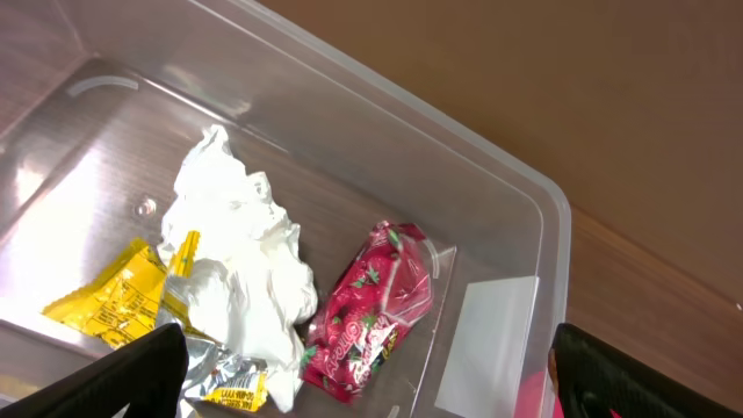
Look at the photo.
Q1. side-to-side offset of the yellow wrapper at x=109, y=309 from fingertips
Tell me briefly.
A1. Estimate: 5.1 in to the left.

Q2. Along the tool's pointing axis, how far past the tip is the yellow wrapper at x=109, y=309? Tell me briefly.
A2. That'd be 2.9 in.

